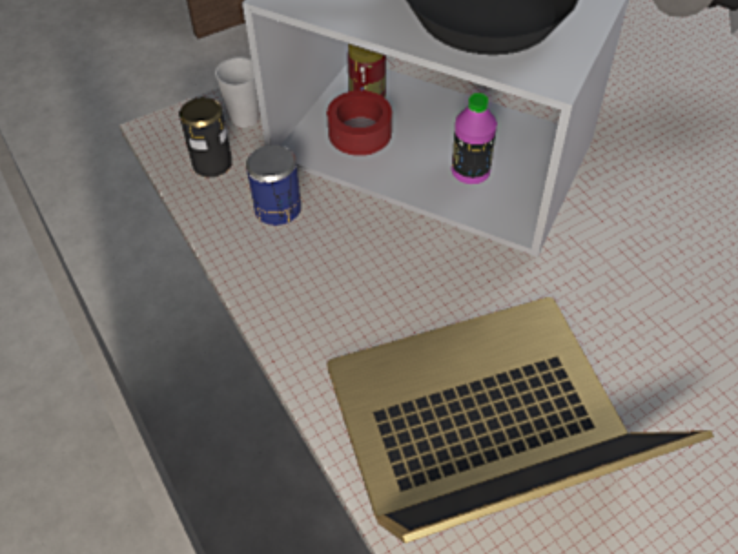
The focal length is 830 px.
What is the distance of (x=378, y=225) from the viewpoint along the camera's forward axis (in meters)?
1.285

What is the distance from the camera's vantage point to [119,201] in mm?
2427

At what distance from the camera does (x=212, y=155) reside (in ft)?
4.286

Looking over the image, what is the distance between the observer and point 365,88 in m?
1.385

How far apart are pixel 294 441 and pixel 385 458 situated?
37.79 inches

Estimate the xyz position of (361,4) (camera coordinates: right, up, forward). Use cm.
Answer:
(-1.0, 37.5, 112.4)

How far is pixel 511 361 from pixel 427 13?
485mm

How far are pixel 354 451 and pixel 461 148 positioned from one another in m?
0.489

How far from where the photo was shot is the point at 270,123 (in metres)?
1.312

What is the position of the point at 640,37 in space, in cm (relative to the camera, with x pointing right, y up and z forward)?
(52.3, 46.0, 155.1)

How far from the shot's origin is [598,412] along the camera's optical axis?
1.077 m

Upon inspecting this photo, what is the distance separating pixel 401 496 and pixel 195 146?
2.038ft

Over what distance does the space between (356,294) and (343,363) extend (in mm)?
123

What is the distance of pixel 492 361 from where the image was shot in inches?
44.28

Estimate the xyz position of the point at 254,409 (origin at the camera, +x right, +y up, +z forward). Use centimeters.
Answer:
(-27.3, -31.5, 202.6)

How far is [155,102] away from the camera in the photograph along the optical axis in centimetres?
267.6

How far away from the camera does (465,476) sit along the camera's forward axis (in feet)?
3.383

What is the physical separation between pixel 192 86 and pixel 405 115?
149.9 centimetres
